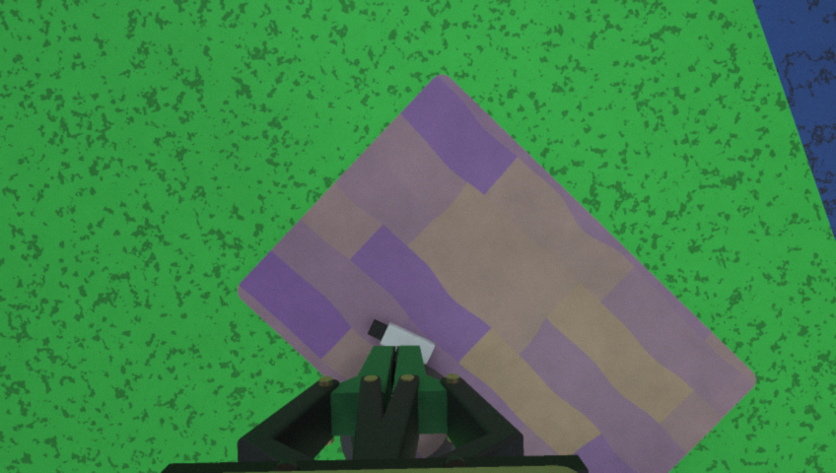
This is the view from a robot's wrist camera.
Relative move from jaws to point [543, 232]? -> 4.3 inches right, 2.2 inches up and 5.1 inches forward
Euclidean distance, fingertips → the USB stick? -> 4.9 inches
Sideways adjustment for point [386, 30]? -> 0.5 inches left
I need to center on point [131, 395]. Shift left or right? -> left
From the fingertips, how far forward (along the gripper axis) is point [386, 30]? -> 5.1 inches
